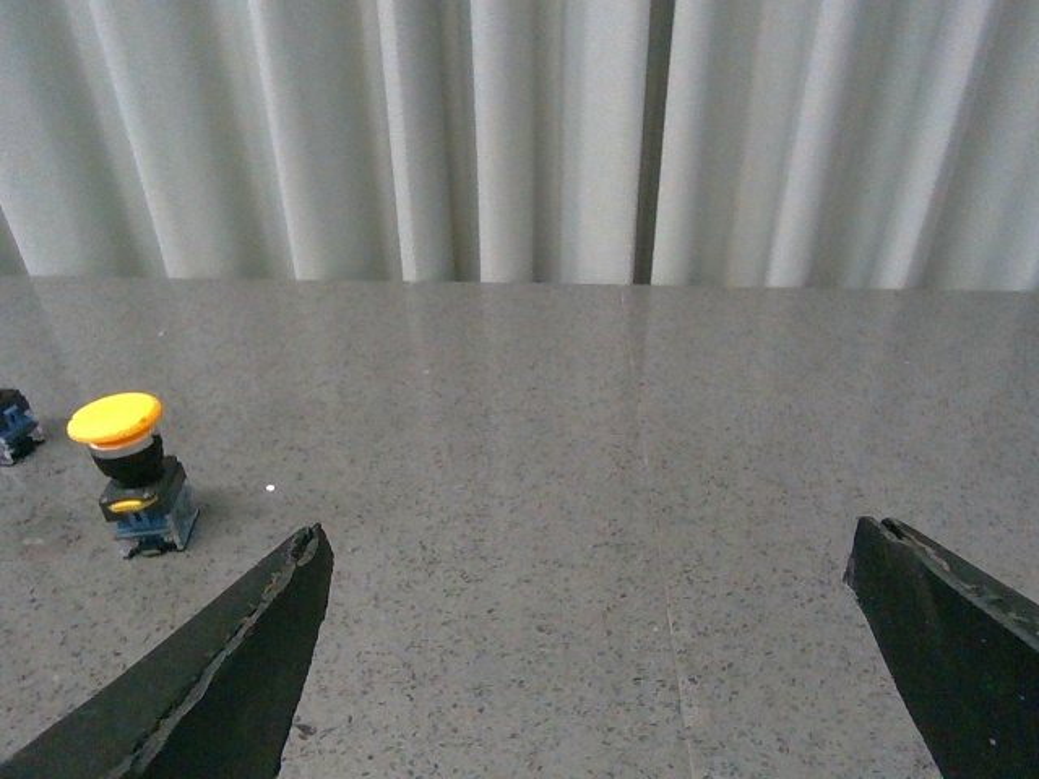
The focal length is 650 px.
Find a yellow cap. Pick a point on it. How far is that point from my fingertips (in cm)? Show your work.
Where the fingertips would meet: at (571, 542), depth ≈ 10.0 cm
Yellow cap: at (117, 421), depth ≈ 29.5 cm
Ahead = object depth - fingertip depth = 29.5 - 10.0 = 19.5 cm
Right of the fingertips ≈ -19.3 cm
Down from the fingertips ≈ -1.1 cm
Total distance = sqrt(ahead^2 + right^2 + down^2) = sqrt(19.5^2 + (-19.3)^2 + (-1.1)^2) = 27.5 cm
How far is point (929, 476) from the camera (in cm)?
37.9
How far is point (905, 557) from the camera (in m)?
0.087
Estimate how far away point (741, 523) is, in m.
0.344
